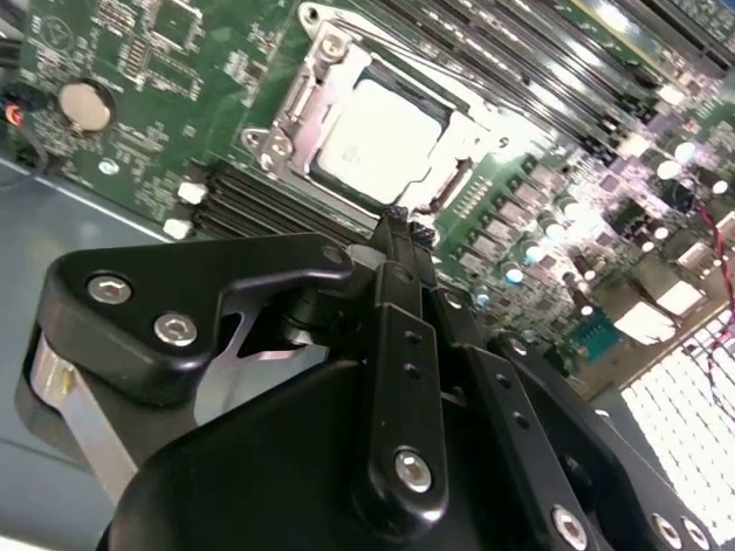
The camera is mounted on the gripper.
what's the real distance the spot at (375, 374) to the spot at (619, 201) approximately 0.186 meters
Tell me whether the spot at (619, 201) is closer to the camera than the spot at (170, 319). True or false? false
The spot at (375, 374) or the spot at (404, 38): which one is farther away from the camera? the spot at (404, 38)
